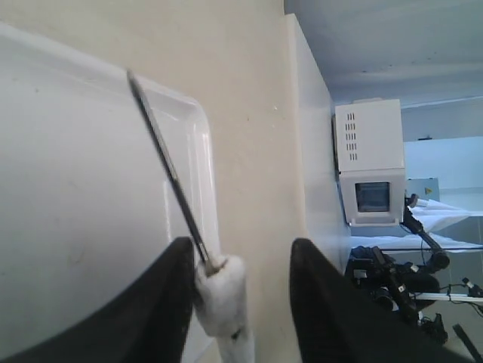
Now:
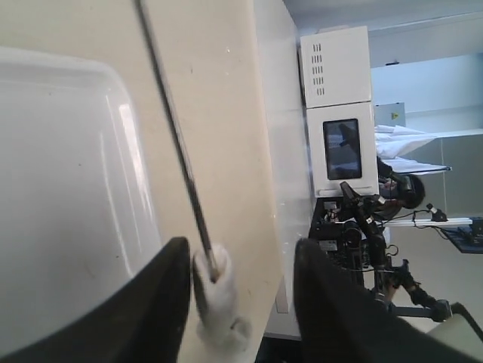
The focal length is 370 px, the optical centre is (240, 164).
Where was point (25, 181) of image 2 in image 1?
[144, 174]
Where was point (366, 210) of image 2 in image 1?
[398, 278]
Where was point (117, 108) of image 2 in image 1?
[200, 135]
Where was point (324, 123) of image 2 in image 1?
[357, 184]
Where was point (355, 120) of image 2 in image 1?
[387, 183]
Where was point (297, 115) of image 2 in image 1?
[330, 178]
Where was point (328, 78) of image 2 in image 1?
[361, 145]
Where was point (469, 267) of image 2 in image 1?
out of view
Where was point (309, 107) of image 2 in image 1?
[341, 171]
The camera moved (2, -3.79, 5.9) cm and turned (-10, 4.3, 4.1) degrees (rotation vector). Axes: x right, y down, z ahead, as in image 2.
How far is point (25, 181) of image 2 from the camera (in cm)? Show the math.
In image 1: (144, 174)
Lens distortion: small
Without the rotation = (144, 174) rotated by (10, -4.3, -4.1) degrees = (111, 117)
Parallax in x = 111 − 25 = 86 px
Pixels from centre = 111 − 240 = -129 px
Depth = (focal length × move right − pixels from centre × move ahead) / parallax = (370 × 2 − (-129) × 5.9) / 86 = (740 − (-761.1)) / 86 = 1501.1 / 86 = 17.5 cm
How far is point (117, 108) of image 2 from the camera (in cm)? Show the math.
In image 1: (200, 135)
Lens distortion: small
Without the rotation = (200, 135) rotated by (10, -4.3, -4.1) degrees = (166, 72)
Parallax in x = 166 − 117 = 49 px
Pixels from centre = 166 − 240 = -74 px
Depth = (focal length × move right − pixels from centre × move ahead) / parallax = (370 × 2 − (-74) × 5.9) / 49 = (740 − (-436.6)) / 49 = 1176.6 / 49 = 24.0 cm
